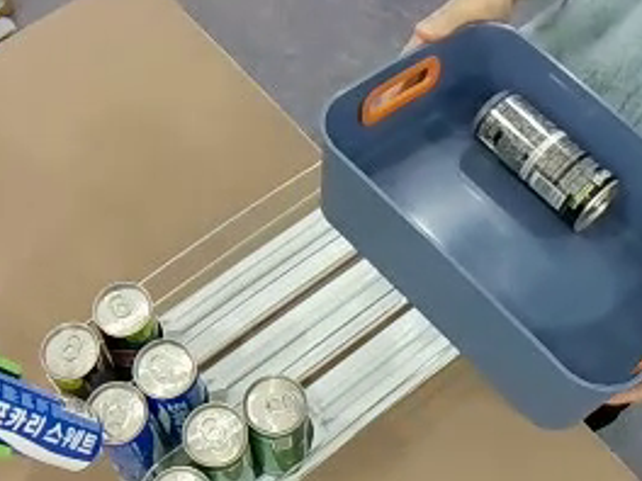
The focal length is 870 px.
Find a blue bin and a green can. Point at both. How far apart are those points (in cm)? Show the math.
Blue bin: at (565, 314), depth ≈ 68.7 cm
Green can: at (278, 419), depth ≈ 66.6 cm
Offset in the image plane ≈ 23.8 cm
Depth offset = 68.7 - 66.6 = 2.1 cm
Distance = √(offset in the image plane² + depth offset²) = √(23.8² + 2.1²) = 23.9 cm
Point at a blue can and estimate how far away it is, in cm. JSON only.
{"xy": [8, 411], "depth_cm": 53.4}
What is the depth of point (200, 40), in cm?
99.0
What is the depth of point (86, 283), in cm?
83.9
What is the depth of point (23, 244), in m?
0.846
